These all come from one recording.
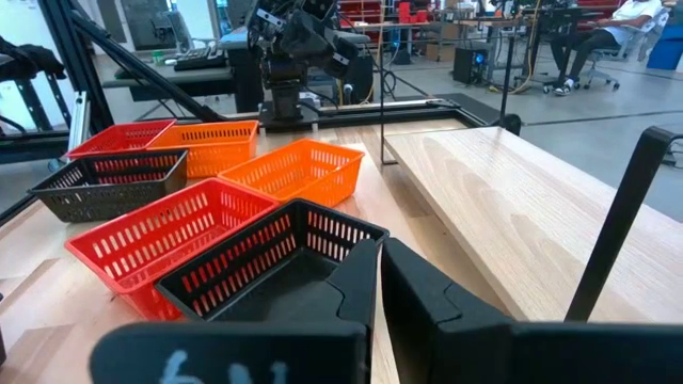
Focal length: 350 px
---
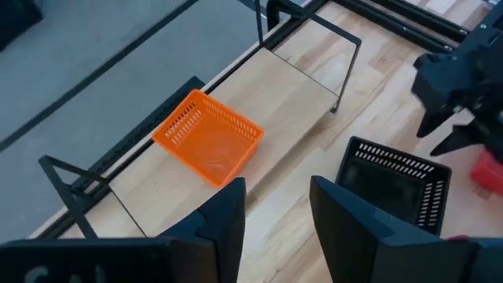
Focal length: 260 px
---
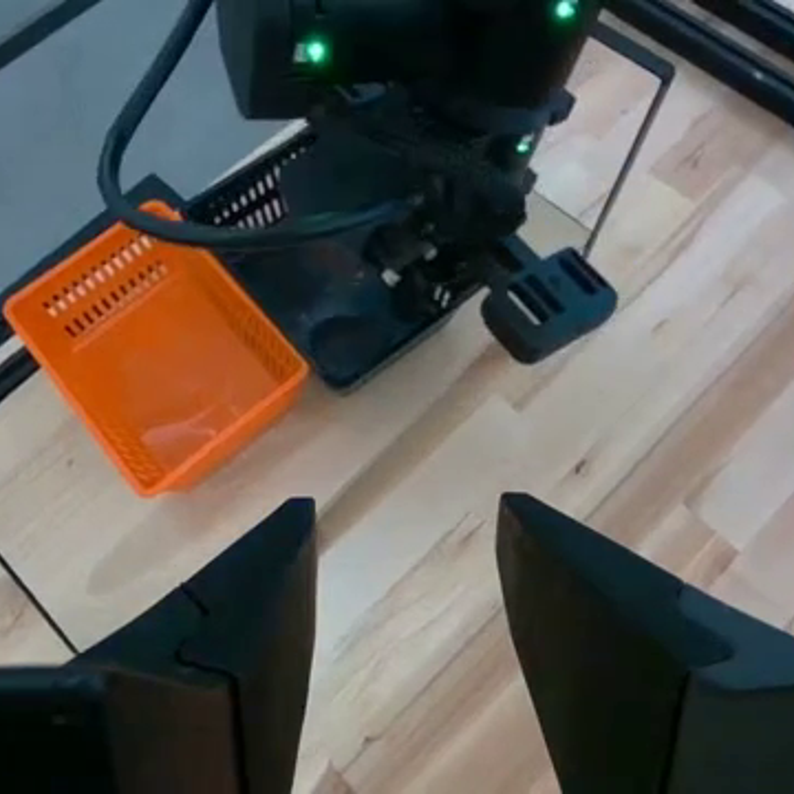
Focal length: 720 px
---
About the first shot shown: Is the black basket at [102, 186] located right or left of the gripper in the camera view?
left

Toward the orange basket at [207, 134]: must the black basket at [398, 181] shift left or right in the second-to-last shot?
left

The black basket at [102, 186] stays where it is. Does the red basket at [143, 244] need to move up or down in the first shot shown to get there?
up

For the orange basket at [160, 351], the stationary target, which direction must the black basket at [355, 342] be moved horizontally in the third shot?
left

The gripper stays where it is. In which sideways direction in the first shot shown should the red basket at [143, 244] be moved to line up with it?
right

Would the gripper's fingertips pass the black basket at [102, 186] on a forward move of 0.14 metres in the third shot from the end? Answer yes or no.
no

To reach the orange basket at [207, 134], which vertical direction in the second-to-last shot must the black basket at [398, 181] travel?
up

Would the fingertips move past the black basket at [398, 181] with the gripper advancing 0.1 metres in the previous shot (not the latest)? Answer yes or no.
no

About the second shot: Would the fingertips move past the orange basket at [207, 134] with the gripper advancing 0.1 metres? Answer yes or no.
no

